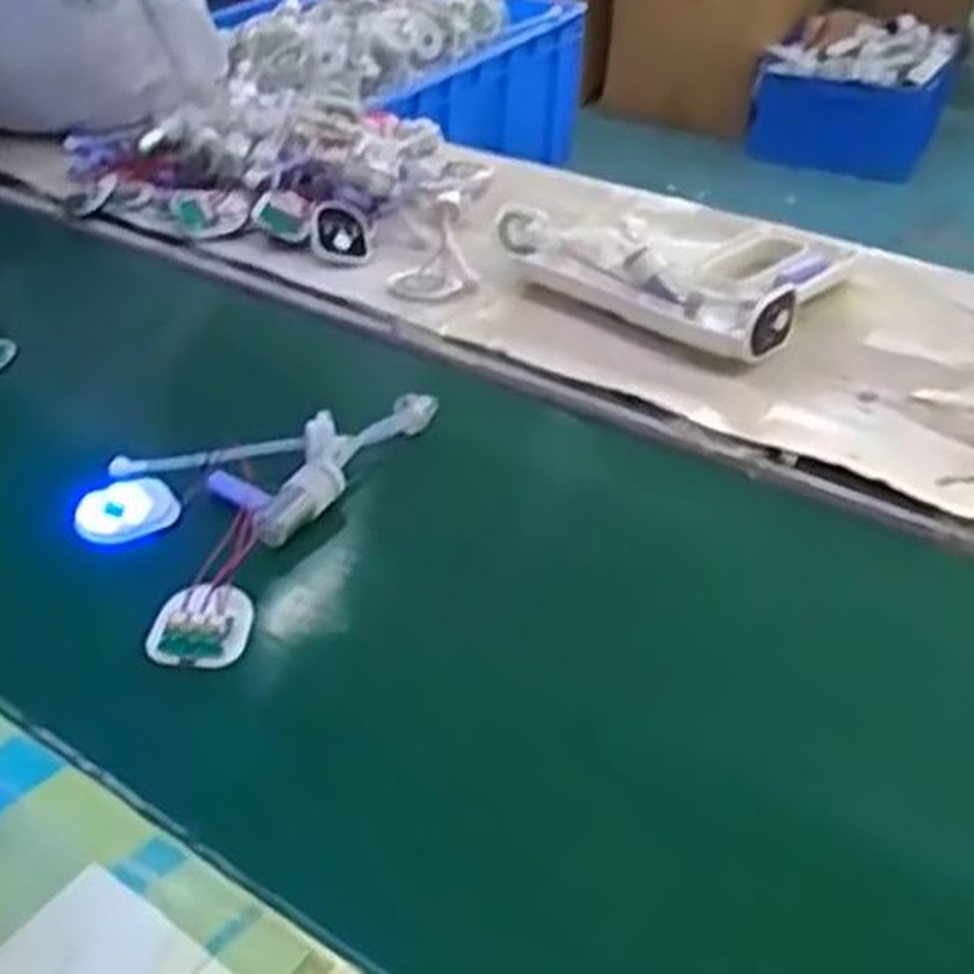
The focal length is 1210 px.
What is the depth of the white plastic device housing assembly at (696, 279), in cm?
93.5
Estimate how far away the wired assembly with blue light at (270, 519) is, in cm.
71.9
